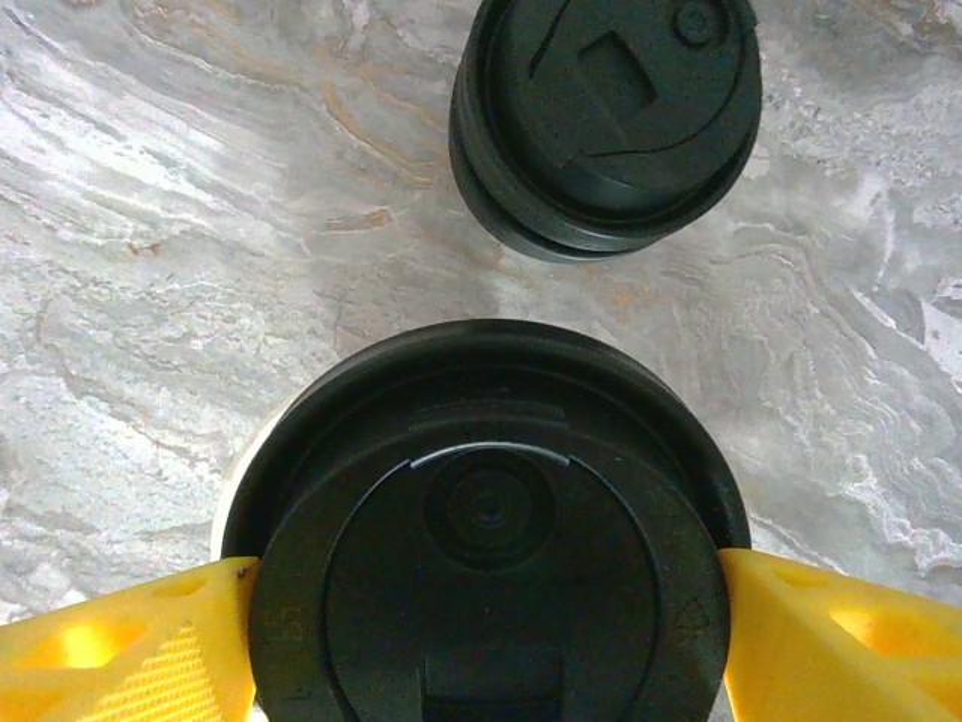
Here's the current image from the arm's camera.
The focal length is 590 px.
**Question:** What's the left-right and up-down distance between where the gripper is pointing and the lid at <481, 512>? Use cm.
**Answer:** 0.1 centimeters to the left, 1.8 centimeters up

